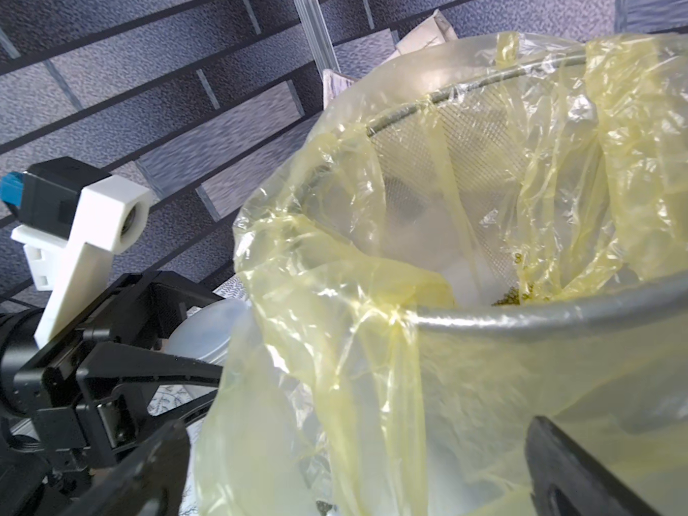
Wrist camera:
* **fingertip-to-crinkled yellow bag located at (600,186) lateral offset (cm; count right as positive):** 16.7
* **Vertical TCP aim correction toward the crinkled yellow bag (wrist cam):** up
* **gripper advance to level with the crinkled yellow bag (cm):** 16.3
